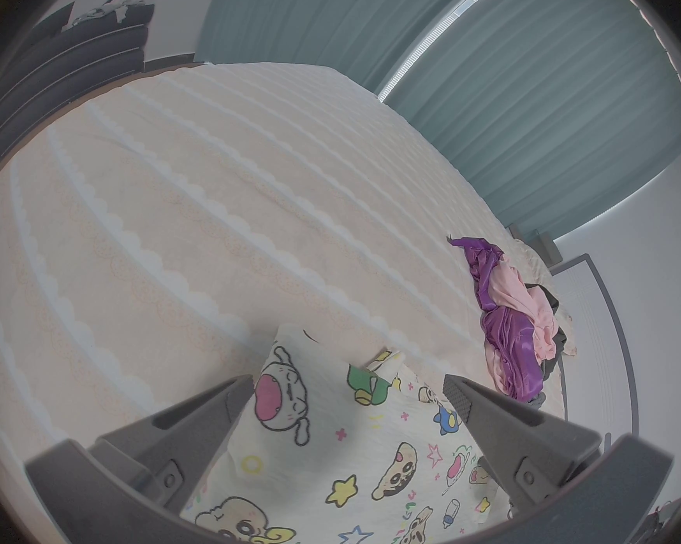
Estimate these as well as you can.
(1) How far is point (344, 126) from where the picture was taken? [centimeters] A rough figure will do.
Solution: 41 cm
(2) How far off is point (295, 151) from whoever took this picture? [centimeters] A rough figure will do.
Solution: 27 cm
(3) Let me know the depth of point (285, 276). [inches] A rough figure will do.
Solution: 7 in
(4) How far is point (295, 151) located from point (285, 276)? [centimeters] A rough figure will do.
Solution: 20 cm
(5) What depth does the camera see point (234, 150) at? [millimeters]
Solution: 216 mm
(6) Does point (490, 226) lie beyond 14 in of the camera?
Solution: yep
